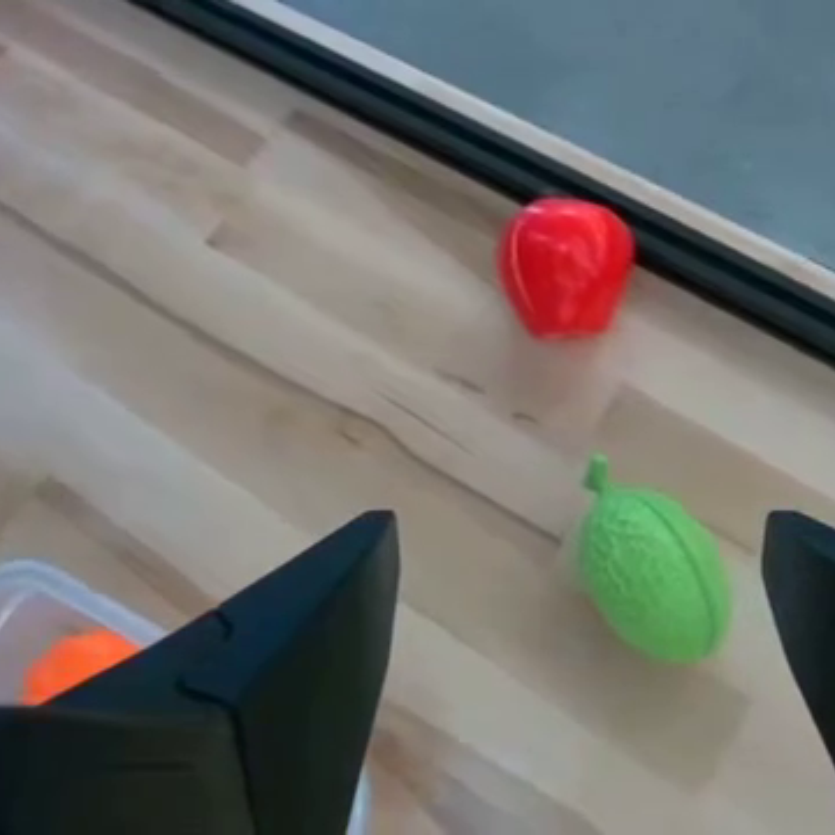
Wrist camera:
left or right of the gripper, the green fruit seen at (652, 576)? right
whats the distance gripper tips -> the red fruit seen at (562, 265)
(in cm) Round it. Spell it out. twenty-two centimetres
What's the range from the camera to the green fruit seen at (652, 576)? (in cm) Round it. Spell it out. twenty-eight centimetres
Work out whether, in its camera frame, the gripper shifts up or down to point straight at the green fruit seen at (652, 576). down
